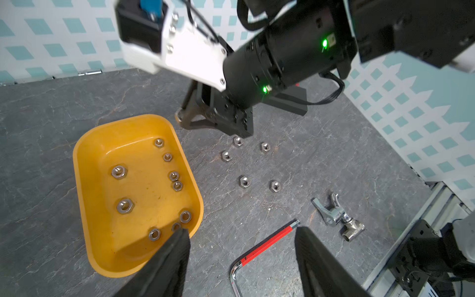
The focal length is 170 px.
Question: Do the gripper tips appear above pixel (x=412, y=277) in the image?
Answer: yes

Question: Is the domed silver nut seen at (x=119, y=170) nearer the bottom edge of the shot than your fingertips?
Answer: no

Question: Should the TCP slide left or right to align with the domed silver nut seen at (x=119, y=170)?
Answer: left

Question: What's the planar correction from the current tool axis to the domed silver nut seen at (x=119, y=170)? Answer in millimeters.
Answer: left 246 millimeters / down 111 millimeters

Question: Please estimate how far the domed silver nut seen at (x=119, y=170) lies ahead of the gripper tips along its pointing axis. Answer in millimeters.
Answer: 219 millimeters

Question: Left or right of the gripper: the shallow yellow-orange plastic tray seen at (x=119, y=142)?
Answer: left

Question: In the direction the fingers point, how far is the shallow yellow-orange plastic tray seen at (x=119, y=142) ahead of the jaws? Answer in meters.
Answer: 0.257 meters

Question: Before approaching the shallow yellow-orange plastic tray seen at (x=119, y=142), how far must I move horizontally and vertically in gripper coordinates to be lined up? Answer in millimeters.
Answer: left 258 millimeters / down 71 millimeters

